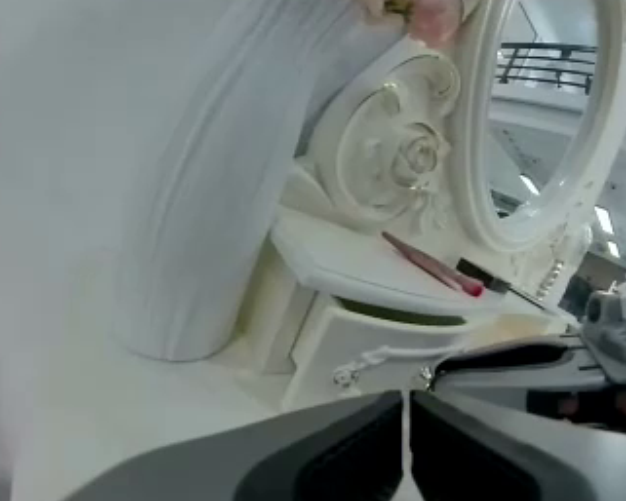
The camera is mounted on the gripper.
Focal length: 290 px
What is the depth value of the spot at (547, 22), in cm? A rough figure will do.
246 centimetres or so.
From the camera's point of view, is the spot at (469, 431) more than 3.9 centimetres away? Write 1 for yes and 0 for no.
1
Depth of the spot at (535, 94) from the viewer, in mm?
It's about 2437 millimetres away.
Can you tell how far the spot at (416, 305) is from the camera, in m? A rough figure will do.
About 0.17 metres.
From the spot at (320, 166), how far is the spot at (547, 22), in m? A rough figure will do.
I get 4.68 metres.
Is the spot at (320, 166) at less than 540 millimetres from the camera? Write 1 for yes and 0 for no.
1
